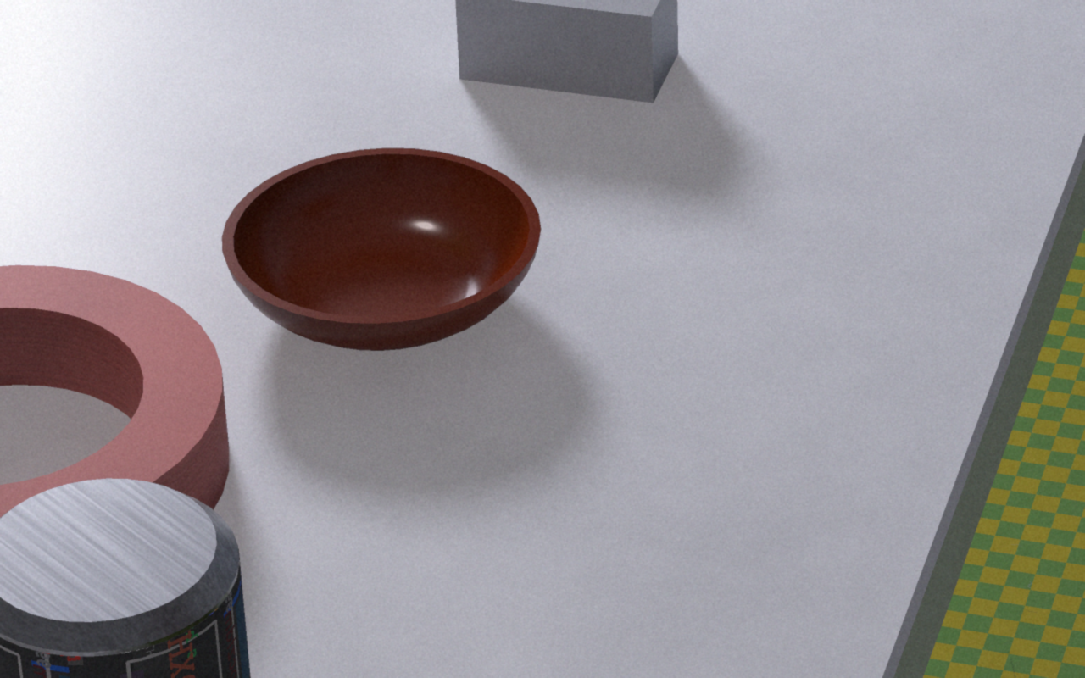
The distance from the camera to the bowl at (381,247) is 1.141 metres.
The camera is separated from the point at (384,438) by 1.077 metres.
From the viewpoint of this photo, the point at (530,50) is 1.206 metres away.
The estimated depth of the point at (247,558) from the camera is 1.038 metres.
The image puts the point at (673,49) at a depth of 1.219 metres.
